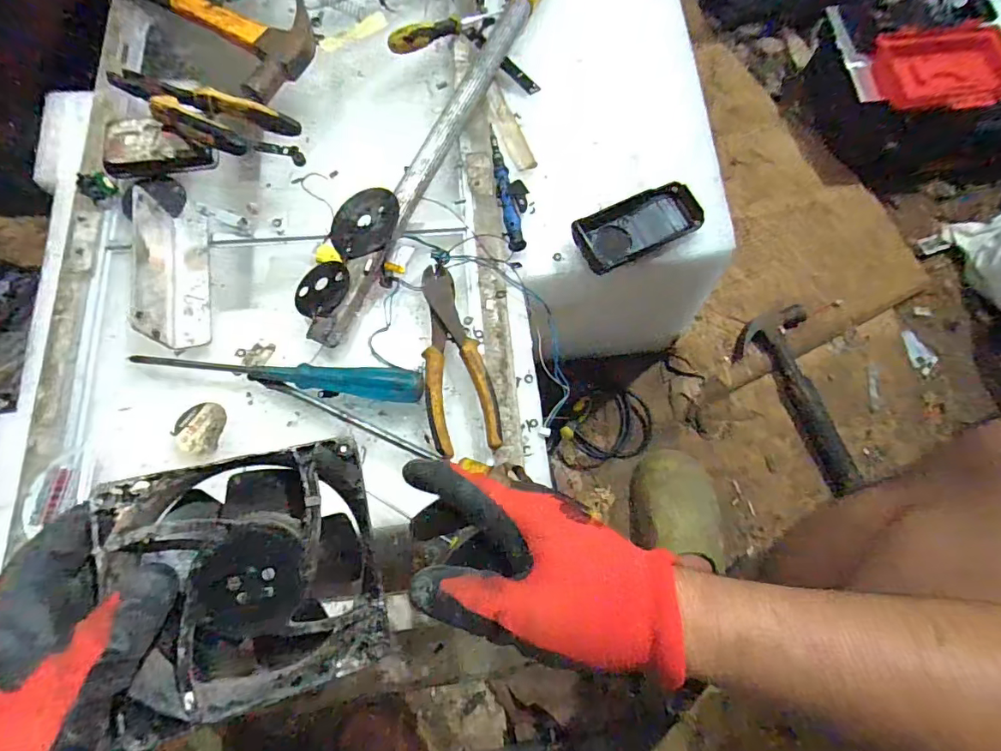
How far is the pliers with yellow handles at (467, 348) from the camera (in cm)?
42.0
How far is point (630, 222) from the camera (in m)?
0.452
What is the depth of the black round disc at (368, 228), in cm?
44.8
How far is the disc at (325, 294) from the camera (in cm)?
43.2
